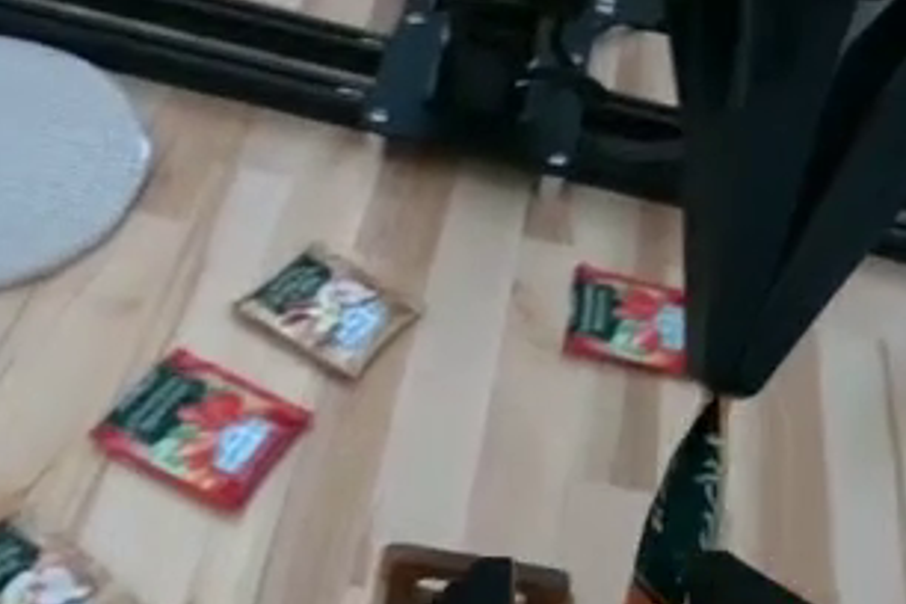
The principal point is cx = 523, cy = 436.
### Express the location of the red tea sachet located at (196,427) relative to the camera as a 3D vector in m, with the axes being x right, y up, z backward.
(-0.146, 0.004, -0.431)

